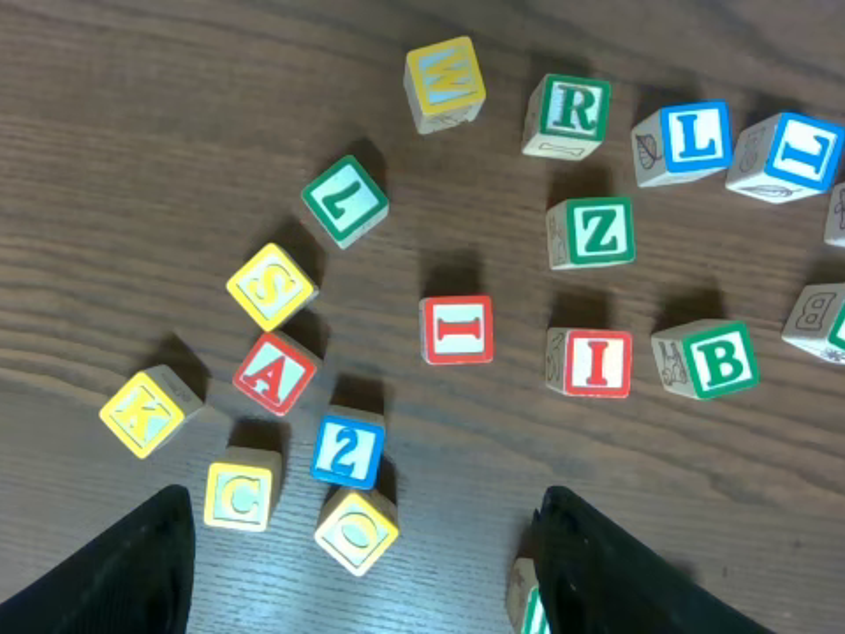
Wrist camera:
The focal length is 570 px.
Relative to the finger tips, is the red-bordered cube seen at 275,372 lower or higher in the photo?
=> Higher.
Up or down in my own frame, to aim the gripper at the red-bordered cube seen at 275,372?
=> Down.
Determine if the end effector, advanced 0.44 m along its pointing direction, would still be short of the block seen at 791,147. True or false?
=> False.
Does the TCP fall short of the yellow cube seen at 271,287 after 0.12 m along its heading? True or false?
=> True.
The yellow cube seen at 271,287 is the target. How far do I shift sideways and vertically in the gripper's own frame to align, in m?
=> 0.039 m to the left / 0.031 m down.
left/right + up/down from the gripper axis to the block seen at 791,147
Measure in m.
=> 0.194 m to the right / 0.029 m up.
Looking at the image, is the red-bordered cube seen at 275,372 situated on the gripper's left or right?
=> Left.
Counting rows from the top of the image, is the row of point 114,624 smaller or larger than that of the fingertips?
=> Larger.
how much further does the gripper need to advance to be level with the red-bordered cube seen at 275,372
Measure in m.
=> 0.153 m.
